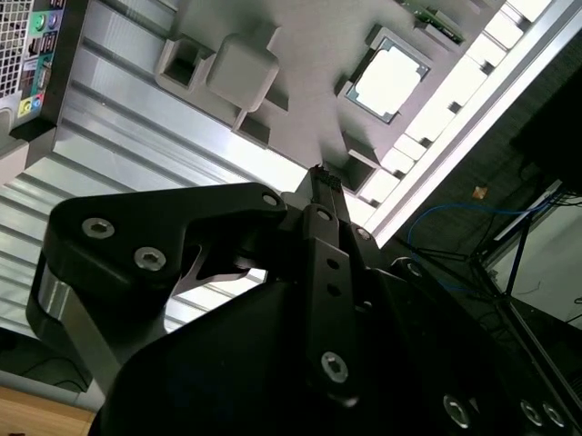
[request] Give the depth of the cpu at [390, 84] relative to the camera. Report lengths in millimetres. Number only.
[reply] 294
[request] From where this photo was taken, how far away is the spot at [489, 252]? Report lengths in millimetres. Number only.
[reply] 1263
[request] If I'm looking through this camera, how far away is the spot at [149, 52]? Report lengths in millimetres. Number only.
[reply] 301
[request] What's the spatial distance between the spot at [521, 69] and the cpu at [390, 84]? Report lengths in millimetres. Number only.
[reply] 119
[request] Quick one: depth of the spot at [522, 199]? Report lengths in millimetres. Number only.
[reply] 1244
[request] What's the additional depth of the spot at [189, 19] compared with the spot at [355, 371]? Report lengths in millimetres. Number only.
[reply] 216
